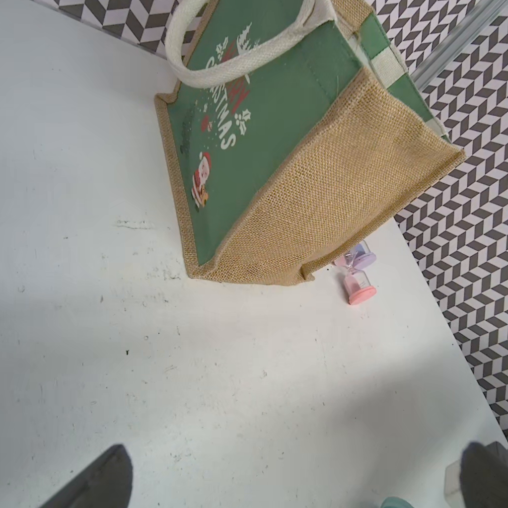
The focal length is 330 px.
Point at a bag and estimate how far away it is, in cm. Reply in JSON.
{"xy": [300, 144], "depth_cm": 24.0}
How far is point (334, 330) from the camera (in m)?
0.45
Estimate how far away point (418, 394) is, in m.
0.49
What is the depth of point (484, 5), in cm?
65.5
